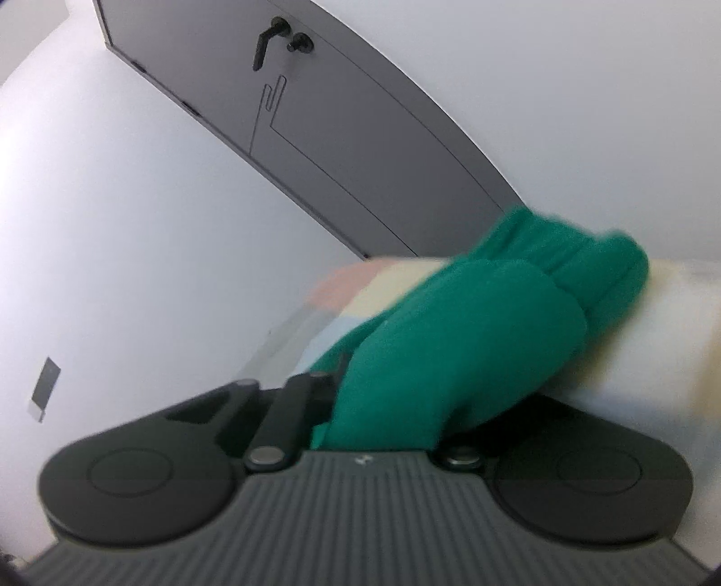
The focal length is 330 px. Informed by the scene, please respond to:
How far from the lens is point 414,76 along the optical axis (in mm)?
540

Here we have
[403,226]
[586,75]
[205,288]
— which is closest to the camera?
[586,75]

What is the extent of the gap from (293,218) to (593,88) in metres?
1.253

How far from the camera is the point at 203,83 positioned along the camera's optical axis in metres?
0.953

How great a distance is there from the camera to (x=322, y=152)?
0.965 m

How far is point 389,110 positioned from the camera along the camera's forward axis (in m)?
0.662

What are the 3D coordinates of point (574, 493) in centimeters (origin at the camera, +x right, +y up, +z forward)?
(3.6, -3.6, 4.1)

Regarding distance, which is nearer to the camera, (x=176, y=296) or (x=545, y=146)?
(x=545, y=146)

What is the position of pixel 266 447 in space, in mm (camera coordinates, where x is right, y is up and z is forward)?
(-20, -34, 61)

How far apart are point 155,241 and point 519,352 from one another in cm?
145.1

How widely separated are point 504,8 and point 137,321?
4.949 feet

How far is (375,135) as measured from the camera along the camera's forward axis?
76.6 centimetres

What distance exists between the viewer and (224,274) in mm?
1305

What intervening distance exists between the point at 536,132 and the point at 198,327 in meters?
1.327

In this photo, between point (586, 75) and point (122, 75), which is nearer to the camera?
point (586, 75)

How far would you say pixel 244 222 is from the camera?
1.339 metres

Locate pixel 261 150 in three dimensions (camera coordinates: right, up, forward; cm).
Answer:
(-39.7, 49.9, 117.2)

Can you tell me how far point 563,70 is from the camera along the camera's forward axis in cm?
35.1

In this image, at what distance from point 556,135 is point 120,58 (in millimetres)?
1837

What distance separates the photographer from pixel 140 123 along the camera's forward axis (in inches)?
44.80

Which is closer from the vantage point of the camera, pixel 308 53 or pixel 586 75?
pixel 586 75

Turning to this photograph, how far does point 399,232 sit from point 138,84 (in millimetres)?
1411

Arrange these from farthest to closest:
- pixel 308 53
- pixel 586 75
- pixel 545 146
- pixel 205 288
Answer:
pixel 205 288 > pixel 308 53 > pixel 545 146 > pixel 586 75
